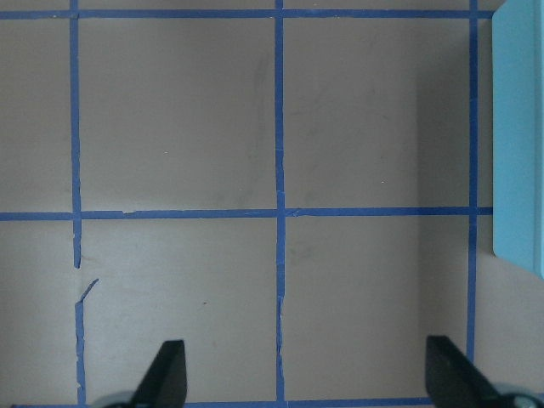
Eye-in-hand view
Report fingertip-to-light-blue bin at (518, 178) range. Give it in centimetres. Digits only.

38

